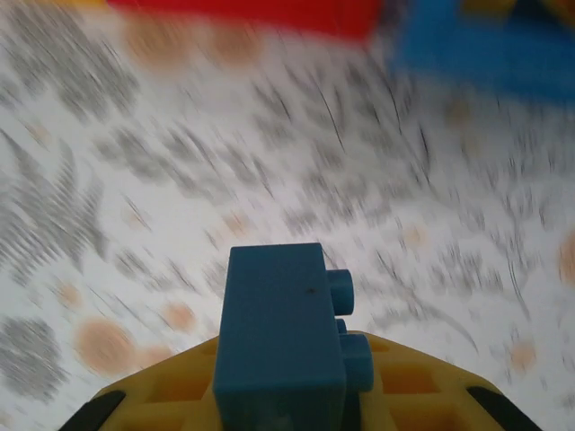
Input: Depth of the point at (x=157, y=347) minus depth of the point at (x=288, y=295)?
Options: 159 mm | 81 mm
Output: 159 mm
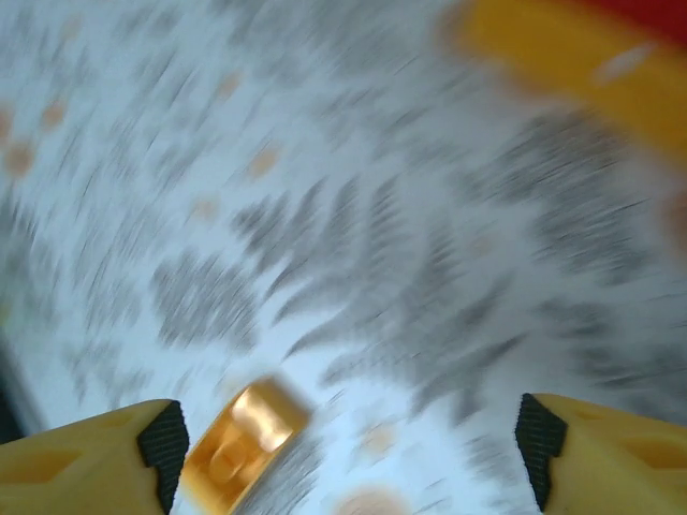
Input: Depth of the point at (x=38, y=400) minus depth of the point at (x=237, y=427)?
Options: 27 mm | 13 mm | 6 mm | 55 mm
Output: 55 mm
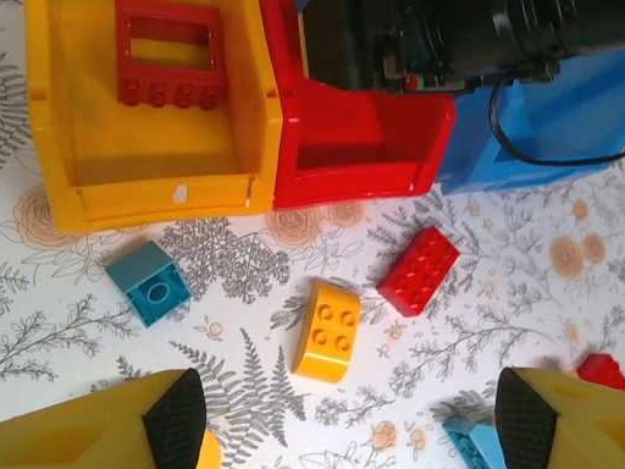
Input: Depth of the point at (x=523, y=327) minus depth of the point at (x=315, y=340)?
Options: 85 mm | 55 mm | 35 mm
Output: 85 mm
